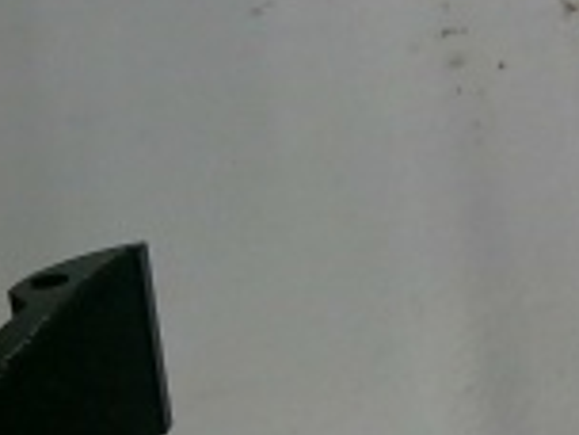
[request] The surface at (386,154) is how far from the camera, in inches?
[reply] ~10.9 inches.
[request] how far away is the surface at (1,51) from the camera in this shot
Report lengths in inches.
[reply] ~11.7 inches.
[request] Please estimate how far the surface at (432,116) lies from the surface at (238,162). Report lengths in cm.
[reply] ~6.6 centimetres.
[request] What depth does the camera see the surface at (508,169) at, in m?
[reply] ~0.269 metres.
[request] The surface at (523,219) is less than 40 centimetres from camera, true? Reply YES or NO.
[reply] YES.
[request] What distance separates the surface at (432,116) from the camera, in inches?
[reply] ~10.8 inches.
